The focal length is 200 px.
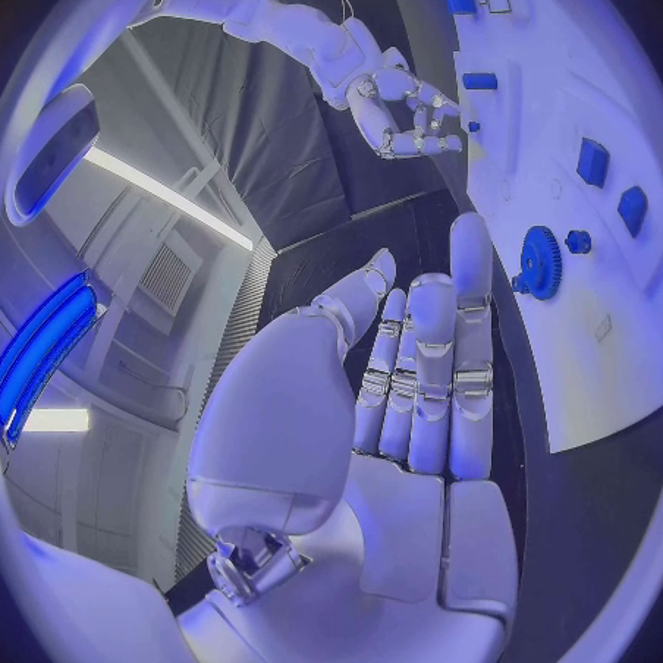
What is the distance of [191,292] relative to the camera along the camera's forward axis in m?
1.763

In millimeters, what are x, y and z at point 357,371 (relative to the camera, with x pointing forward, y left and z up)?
(781, -102, -128)

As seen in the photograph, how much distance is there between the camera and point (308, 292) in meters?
1.106

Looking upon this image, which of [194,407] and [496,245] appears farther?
[194,407]

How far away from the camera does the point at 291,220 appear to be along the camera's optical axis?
124.1cm

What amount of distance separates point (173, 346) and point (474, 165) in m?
2.186

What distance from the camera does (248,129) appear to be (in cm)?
86.1

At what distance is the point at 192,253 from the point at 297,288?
1422 millimetres

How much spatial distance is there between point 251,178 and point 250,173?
2.5 cm

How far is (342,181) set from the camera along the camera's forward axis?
1.059 m

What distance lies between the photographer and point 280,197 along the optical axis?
1.136 meters

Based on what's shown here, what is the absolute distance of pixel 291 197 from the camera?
3.712ft

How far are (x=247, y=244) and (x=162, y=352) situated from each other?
45.65 inches

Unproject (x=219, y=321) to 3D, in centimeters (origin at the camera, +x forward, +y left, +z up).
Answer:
(162.8, 100.9, 7.5)

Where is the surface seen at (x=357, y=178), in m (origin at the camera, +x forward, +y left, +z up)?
(1.033, -0.144, 0.722)

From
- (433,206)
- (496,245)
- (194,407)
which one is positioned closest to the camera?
(496,245)

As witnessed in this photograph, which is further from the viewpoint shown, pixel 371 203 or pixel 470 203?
pixel 371 203

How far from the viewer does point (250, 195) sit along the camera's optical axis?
44.46 inches

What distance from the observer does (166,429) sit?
49.21 inches

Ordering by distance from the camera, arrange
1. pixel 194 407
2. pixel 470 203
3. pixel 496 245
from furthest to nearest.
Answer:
1. pixel 194 407
2. pixel 470 203
3. pixel 496 245

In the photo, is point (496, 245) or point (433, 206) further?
point (433, 206)

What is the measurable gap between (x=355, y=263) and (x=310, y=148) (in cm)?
58.6

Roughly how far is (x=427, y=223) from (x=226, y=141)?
3.954 feet
